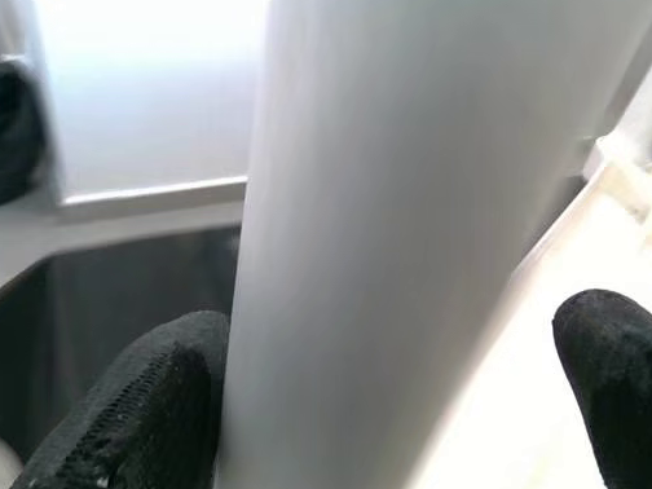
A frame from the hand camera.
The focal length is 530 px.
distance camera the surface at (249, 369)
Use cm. 7.6 centimetres
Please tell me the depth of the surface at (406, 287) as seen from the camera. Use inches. 2.4 inches
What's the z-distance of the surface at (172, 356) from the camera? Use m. 0.075 metres
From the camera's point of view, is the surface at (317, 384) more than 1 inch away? yes
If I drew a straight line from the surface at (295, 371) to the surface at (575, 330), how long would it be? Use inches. 2.1 inches
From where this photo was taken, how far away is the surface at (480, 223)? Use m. 0.059 metres
